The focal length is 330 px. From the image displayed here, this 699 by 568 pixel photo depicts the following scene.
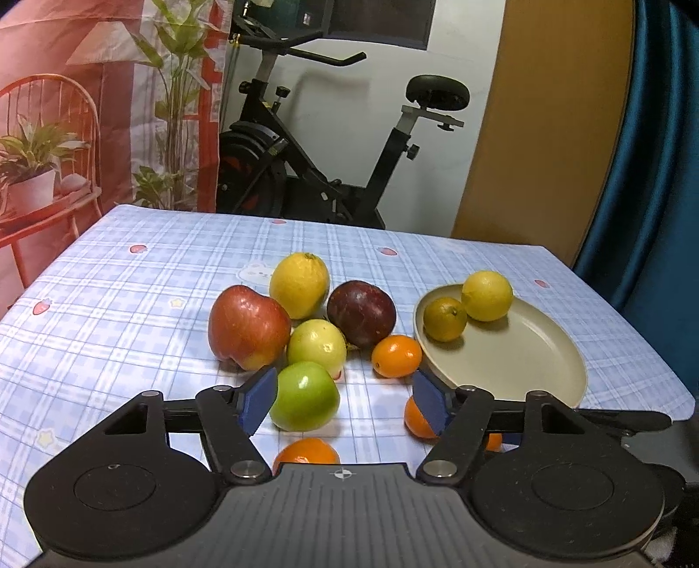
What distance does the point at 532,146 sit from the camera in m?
0.510

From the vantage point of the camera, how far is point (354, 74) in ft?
3.344

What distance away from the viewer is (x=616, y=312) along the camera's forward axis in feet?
1.359

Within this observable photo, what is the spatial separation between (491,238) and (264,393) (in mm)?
644

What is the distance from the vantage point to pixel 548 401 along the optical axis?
0.079 metres

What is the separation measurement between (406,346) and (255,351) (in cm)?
10.9

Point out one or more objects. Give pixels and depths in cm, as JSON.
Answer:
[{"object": "red apple", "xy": [247, 327], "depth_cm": 20.7}, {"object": "dark purple fruit", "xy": [361, 313], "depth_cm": 24.9}, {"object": "green apple", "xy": [305, 397], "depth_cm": 18.6}, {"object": "exercise bike", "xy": [290, 150], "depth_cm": 100.8}, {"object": "yellow citrus", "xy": [299, 284], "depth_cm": 25.8}, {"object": "pale green fruit", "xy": [316, 348], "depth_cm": 22.2}]

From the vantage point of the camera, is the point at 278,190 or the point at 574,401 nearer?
the point at 574,401

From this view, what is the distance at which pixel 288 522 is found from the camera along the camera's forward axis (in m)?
0.044

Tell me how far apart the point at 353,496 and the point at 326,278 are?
222mm

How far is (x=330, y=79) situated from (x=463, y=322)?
3.801 feet

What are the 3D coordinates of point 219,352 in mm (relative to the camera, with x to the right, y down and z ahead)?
(-91, 42, 217)

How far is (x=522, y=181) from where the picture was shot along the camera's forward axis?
1.818 feet

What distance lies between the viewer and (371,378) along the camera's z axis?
0.843 ft

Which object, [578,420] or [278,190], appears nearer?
[578,420]

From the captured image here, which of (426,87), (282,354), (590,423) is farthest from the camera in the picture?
(426,87)

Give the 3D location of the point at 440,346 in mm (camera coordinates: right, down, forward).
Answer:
(88, 50, 294)

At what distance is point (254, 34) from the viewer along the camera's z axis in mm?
783
